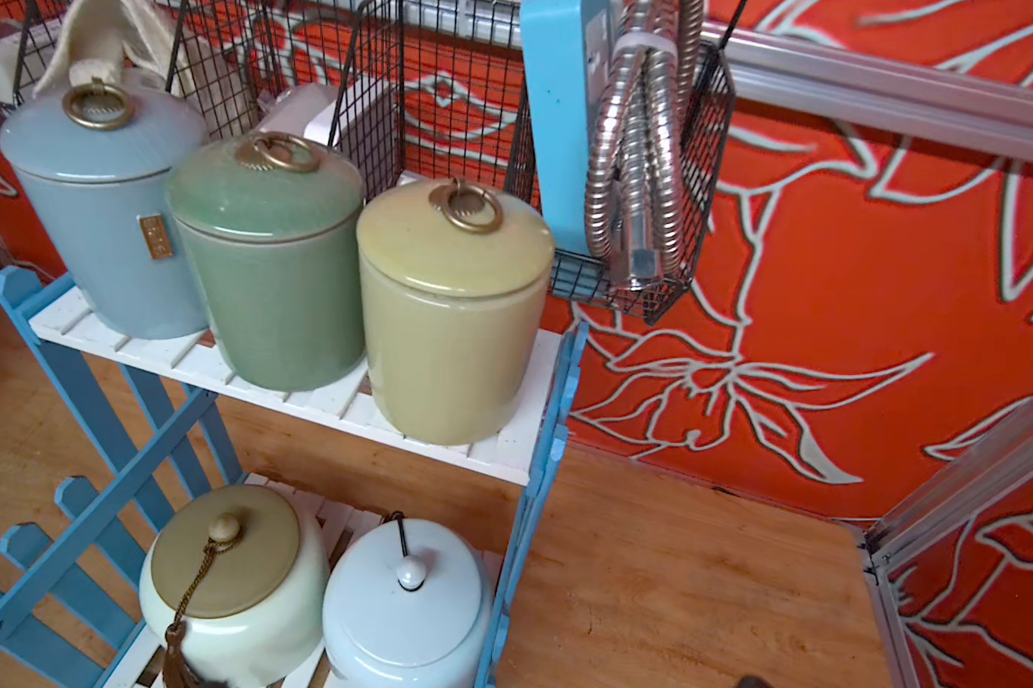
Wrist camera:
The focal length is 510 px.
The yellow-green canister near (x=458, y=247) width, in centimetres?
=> 7.2 centimetres
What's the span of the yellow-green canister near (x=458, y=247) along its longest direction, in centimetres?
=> 10.8 centimetres
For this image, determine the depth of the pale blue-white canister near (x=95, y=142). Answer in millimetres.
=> 209 millimetres
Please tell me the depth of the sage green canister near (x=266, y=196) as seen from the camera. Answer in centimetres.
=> 19.7 centimetres
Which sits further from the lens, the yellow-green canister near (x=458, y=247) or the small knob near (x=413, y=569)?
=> the small knob
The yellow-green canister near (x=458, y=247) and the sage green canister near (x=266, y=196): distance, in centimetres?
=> 7.9 centimetres
